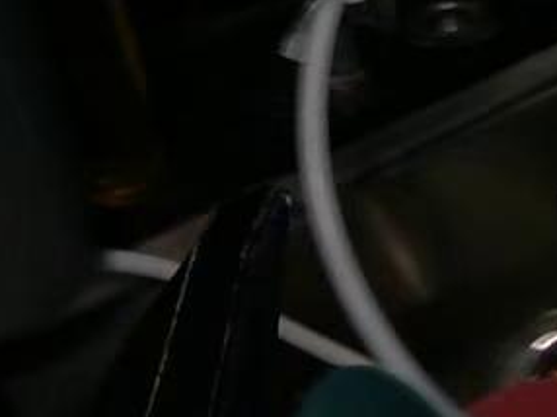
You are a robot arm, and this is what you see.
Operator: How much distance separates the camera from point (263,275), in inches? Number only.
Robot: 4
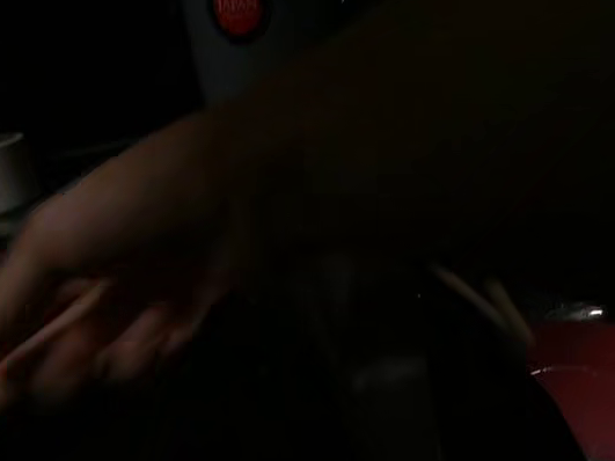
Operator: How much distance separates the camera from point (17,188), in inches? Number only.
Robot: 16
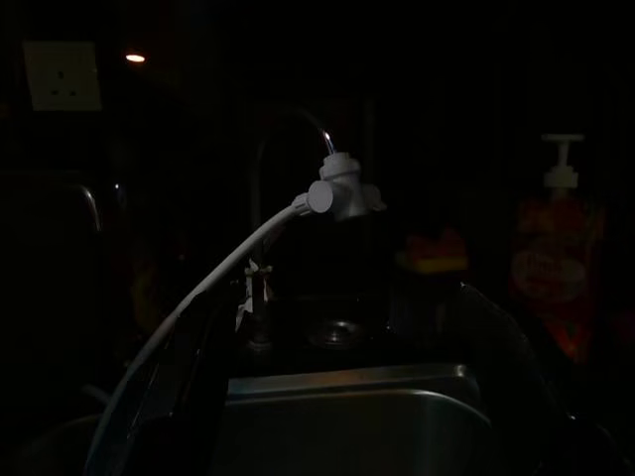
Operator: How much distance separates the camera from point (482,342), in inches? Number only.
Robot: 4
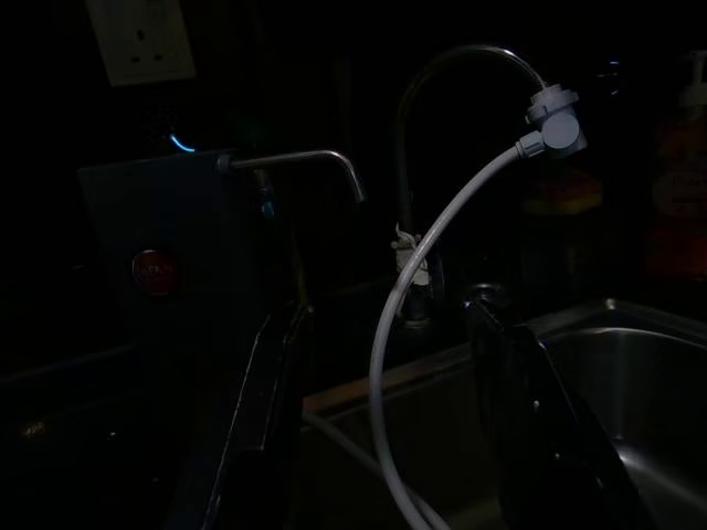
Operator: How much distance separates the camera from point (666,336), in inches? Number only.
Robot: 20
